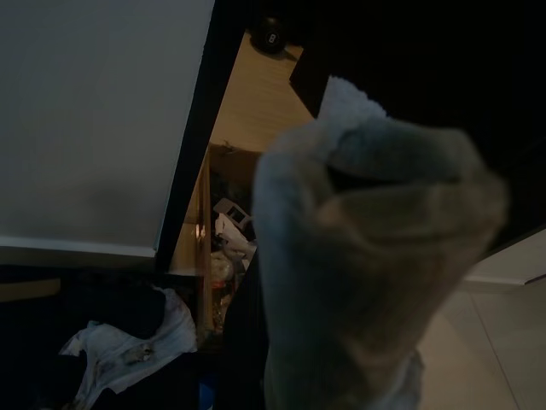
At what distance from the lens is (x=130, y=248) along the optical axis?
0.675 m

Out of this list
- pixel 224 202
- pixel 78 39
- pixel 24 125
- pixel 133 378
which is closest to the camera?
pixel 78 39

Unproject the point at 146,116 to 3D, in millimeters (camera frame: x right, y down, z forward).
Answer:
(-150, -100, 403)

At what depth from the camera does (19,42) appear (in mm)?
312

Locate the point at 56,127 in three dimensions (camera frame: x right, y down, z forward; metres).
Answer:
(-0.256, -0.088, 0.404)

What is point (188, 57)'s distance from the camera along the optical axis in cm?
34.2

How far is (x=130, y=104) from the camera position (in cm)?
38.6

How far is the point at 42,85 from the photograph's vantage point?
35.4 cm

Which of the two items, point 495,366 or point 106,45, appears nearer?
point 106,45

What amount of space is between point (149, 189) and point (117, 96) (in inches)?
6.93

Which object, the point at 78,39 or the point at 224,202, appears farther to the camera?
the point at 224,202

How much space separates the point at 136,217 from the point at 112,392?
0.306 metres

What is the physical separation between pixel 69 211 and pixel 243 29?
41.8cm

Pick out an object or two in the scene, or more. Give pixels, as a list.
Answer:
- white cloth (375, 255)

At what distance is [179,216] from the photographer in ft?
1.877

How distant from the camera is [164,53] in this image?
0.336 meters

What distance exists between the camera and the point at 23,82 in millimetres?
347

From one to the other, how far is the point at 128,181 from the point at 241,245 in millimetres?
321
